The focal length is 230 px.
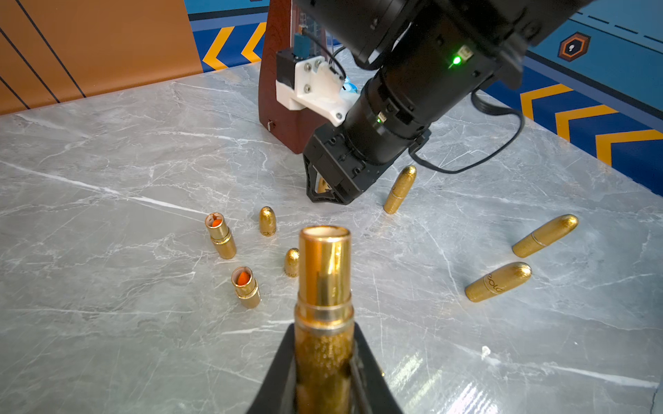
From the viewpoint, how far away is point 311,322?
6.7 cm

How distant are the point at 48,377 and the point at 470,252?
1.378 feet

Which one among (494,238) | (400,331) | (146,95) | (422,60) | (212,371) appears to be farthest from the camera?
(146,95)

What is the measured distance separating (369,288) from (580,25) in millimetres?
626

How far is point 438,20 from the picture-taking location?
0.13 meters

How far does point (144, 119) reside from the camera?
35.9cm

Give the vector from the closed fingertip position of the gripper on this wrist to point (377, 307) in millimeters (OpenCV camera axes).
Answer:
(55, 51, 146)

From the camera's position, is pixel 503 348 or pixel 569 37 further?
pixel 569 37

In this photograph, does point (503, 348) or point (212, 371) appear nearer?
point (212, 371)

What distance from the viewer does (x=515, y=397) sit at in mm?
211

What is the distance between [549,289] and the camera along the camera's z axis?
27.6cm

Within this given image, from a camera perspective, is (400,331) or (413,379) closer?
(413,379)

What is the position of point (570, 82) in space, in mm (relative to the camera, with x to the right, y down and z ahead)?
(514, -234, 484)

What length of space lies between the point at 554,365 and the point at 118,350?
40.3cm

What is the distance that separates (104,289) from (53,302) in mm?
38

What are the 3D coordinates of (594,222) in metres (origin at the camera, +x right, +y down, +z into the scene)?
(0.403, 0.028, 0.347)

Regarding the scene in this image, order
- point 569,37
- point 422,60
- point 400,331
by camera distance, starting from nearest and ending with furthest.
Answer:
point 422,60 → point 400,331 → point 569,37

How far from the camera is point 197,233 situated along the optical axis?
264 millimetres

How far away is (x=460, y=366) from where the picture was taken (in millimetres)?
220

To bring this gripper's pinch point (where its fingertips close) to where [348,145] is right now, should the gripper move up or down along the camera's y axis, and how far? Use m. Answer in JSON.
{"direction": "up", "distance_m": 0.098}

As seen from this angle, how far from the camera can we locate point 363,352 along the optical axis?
2.68 inches

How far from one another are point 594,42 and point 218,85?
2.340 ft

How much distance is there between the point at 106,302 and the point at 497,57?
0.35 meters

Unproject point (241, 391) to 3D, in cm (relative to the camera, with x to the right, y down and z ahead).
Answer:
(-6.8, 14.5, 19.1)

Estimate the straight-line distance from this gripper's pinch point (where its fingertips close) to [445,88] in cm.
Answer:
14.5

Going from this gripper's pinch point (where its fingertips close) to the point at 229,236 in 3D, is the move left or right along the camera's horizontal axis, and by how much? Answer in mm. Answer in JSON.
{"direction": "left", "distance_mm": 93}

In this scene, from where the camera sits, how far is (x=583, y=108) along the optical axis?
1.592ft
